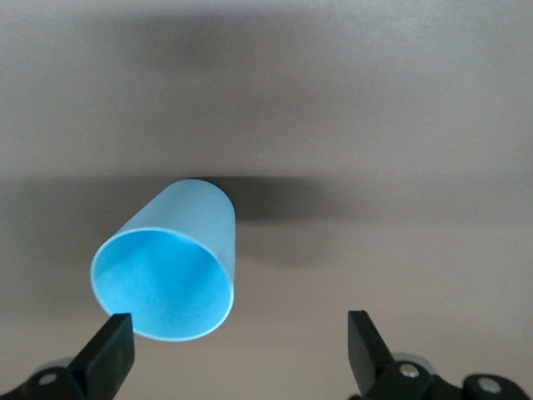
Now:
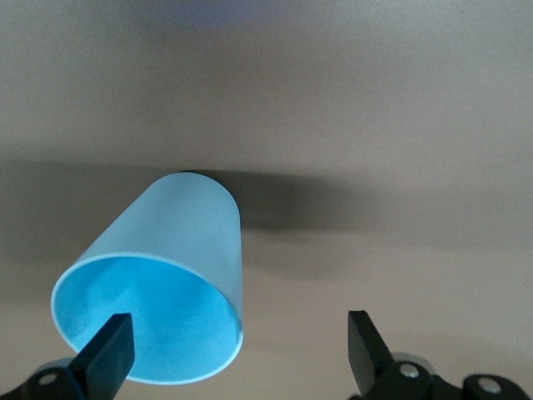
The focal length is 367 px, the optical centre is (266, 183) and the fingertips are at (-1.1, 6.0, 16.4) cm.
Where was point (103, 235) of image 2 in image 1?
[127, 222]
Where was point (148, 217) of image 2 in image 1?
[162, 208]
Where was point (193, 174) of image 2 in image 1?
[198, 180]
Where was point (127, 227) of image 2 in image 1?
[146, 214]
